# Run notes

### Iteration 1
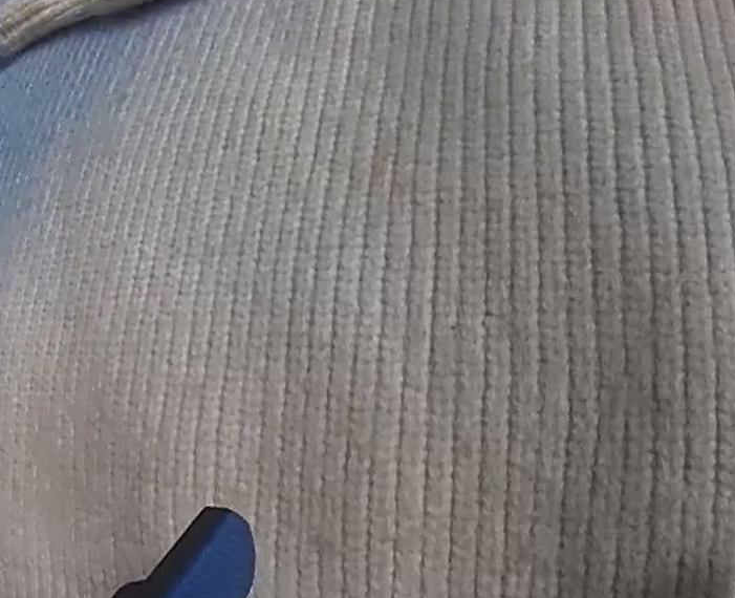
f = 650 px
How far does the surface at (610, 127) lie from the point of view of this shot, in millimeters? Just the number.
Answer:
160

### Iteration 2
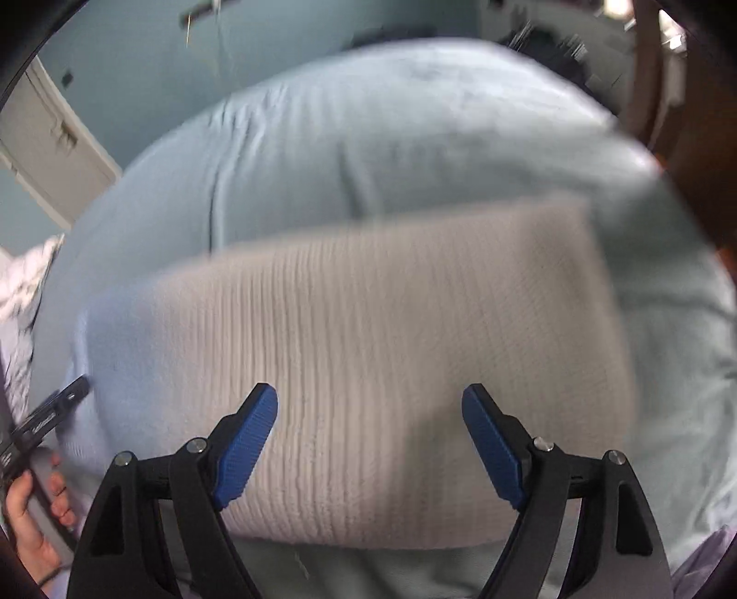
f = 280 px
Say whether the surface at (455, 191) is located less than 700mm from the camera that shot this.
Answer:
Yes.
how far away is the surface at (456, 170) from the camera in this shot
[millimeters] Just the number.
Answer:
290

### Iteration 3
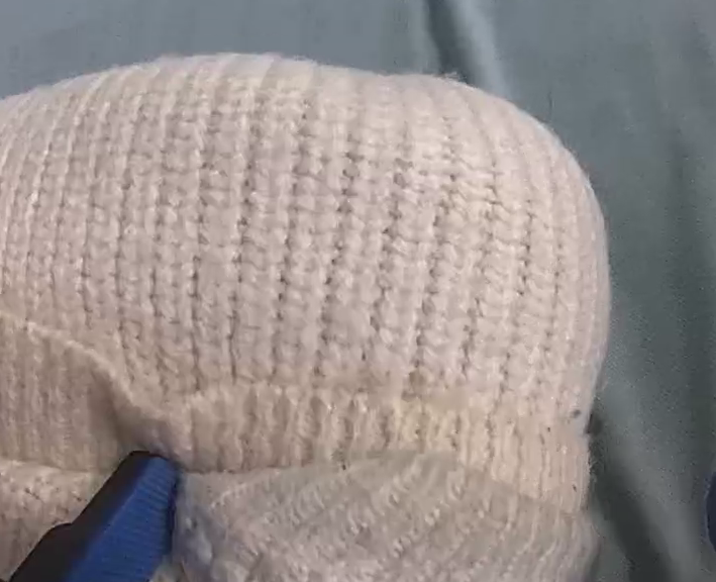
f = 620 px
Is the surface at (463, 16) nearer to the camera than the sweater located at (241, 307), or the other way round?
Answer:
sweater located at (241, 307)
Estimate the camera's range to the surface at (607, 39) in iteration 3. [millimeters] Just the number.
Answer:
232
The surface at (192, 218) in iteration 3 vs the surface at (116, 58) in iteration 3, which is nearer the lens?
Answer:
surface at (192, 218) in iteration 3
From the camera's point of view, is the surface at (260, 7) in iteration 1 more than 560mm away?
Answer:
No.
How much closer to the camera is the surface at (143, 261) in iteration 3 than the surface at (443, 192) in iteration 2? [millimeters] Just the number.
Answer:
165
